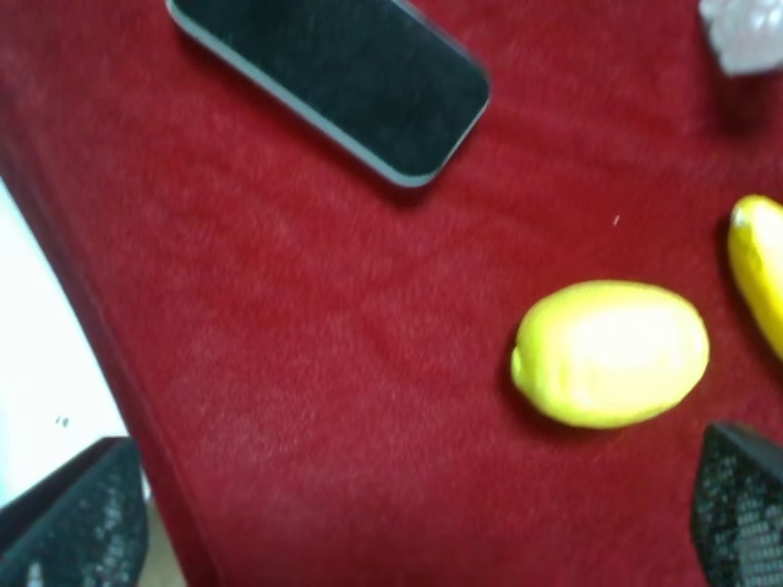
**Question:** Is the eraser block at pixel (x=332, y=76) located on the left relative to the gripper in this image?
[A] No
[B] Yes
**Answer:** [B] Yes

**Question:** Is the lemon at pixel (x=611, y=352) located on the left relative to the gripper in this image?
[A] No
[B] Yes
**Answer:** [A] No

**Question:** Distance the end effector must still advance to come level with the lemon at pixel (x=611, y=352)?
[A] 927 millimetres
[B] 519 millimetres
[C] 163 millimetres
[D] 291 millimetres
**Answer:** [C] 163 millimetres

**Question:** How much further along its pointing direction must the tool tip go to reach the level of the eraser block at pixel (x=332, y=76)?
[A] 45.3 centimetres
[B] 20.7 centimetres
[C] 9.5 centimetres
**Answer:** [B] 20.7 centimetres

